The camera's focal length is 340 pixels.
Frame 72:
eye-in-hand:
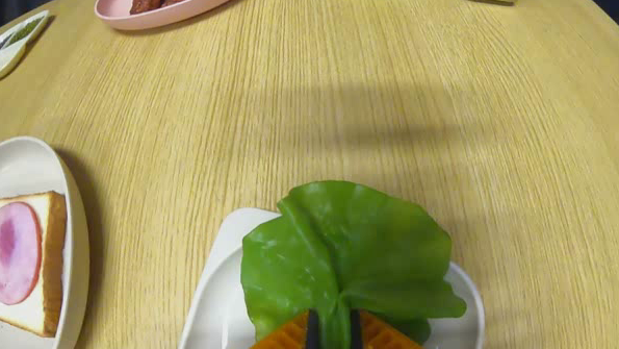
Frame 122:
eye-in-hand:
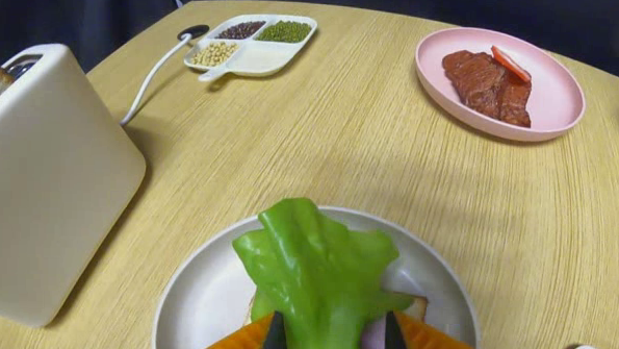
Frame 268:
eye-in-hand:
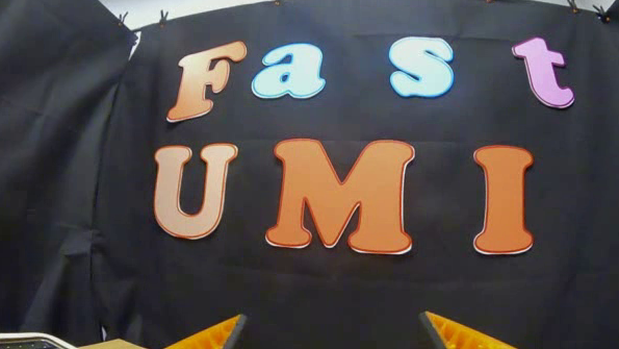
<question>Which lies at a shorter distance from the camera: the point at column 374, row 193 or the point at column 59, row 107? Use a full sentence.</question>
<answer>In the depth comparison of the point at column 374, row 193 and the point at column 59, row 107, the closer one is the point at column 374, row 193.</answer>
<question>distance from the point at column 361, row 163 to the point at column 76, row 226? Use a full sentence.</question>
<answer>The estimated distance from the point at column 76, row 226 to the point at column 361, row 163 is 1005 mm.</answer>
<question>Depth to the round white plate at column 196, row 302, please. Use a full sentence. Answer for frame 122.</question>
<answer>The round white plate at column 196, row 302 has a depth from the camera of 215 mm.</answer>
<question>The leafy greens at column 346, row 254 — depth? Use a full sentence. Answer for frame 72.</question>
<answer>The leafy greens at column 346, row 254 appears at a camera distance of 146 mm.</answer>
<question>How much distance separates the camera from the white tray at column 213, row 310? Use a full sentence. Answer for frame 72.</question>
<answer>Measured from the camera, the white tray at column 213, row 310 is 163 mm away.</answer>
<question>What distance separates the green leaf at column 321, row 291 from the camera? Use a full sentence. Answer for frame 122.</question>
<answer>Seen from the camera, the green leaf at column 321, row 291 lies at a depth of 143 mm.</answer>
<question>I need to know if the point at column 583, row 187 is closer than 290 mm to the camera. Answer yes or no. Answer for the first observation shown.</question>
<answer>yes</answer>
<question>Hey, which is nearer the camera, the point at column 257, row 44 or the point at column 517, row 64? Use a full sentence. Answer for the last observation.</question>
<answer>Out of the point at column 257, row 44 and the point at column 517, row 64, closest to the camera is the point at column 517, row 64.</answer>
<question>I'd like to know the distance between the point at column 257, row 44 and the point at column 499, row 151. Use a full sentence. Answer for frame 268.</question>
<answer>The distance of the point at column 257, row 44 from the point at column 499, row 151 is about 923 mm.</answer>
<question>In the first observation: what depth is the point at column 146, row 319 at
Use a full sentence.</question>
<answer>The point at column 146, row 319 sits 165 mm from the camera.</answer>
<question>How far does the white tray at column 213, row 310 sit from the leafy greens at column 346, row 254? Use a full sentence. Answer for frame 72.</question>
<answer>Measured in 3D, the distance from the leafy greens at column 346, row 254 to the white tray at column 213, row 310 is 81 mm.</answer>
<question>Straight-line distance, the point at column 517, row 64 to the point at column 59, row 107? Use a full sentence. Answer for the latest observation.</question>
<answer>The real-world distance between the point at column 517, row 64 and the point at column 59, row 107 is approximately 1576 mm.</answer>
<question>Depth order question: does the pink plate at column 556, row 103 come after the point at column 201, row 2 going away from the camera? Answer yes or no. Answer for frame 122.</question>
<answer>no</answer>
